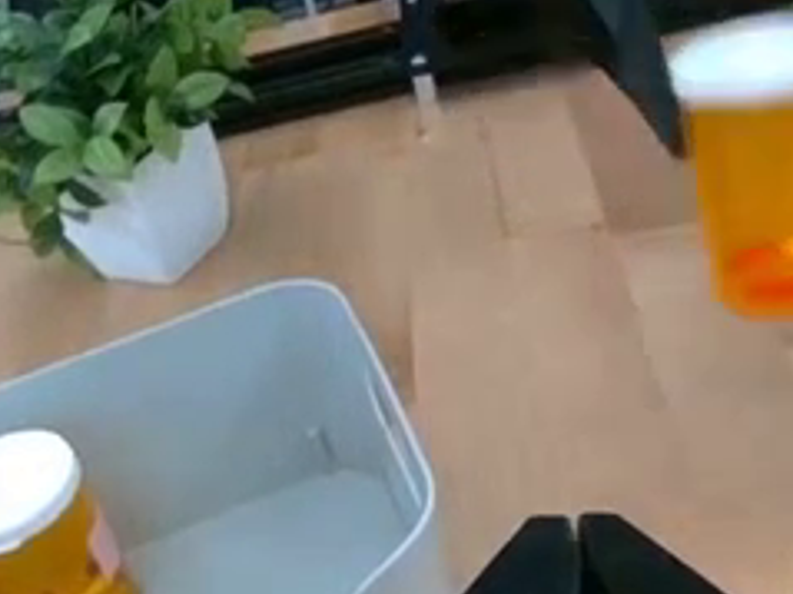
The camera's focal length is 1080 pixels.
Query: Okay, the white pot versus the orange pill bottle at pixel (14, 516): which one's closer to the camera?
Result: the orange pill bottle
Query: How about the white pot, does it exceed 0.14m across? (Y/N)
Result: N
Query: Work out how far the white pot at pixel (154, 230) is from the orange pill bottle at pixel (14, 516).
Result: 0.206m
